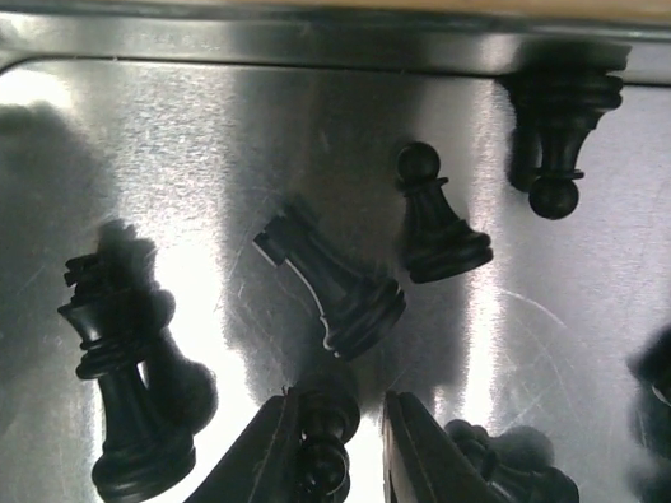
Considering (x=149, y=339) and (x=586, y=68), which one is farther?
(x=149, y=339)

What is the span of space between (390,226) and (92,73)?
0.063m

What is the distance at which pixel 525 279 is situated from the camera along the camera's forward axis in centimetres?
10.0

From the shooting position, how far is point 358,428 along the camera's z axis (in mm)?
106

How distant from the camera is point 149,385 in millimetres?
105

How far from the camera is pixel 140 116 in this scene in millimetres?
94

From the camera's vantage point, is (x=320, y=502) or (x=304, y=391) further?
(x=304, y=391)

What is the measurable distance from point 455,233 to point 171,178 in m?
0.055

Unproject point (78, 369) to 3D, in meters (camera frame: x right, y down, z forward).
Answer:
(-0.048, 0.022, 0.093)

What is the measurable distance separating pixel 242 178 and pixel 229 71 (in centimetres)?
2.0

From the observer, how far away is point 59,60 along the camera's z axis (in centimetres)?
9.1

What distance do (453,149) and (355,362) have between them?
0.155 feet

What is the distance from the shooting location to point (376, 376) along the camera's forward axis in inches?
4.14

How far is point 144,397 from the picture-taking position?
0.317 feet

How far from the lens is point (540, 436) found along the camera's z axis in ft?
0.354

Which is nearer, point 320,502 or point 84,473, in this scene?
point 320,502

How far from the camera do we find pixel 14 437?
108 mm

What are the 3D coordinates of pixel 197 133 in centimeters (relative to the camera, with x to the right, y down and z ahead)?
(-2.6, -2.3, 9.4)

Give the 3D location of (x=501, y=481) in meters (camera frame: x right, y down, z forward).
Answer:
(0.034, 0.047, 0.102)

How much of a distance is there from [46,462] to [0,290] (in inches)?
1.59
